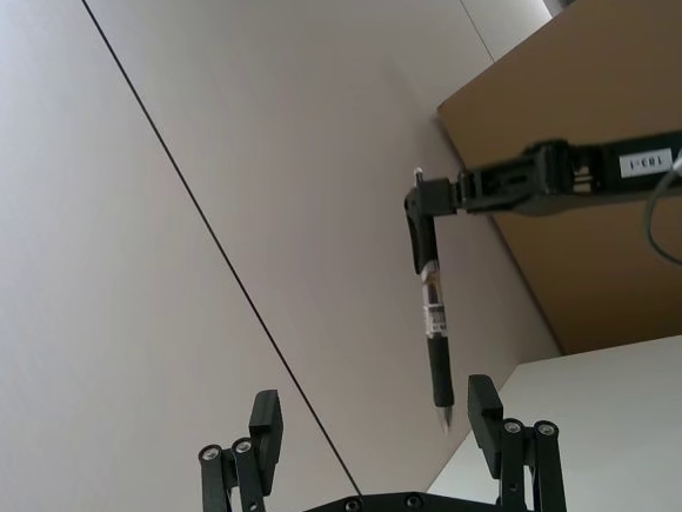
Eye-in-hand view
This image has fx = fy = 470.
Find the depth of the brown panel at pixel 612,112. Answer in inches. Its depth is about 27.4 inches.
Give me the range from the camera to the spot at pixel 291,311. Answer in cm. I'd say 60.4 centimeters.
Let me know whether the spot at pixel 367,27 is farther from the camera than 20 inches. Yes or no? Yes
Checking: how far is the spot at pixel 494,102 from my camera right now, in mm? Depth: 818 millimeters.
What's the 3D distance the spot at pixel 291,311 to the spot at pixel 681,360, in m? 0.533 meters
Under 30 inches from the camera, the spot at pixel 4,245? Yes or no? Yes
